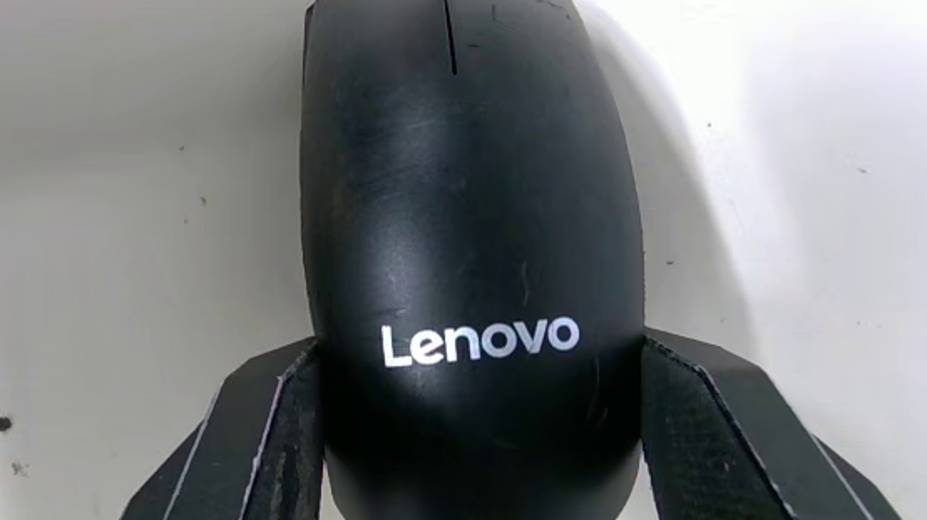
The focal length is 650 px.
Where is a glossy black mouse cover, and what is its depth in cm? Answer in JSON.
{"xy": [469, 204], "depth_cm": 8.8}
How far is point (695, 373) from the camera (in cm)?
7.3
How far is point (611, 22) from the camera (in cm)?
14.9
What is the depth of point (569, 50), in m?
0.10
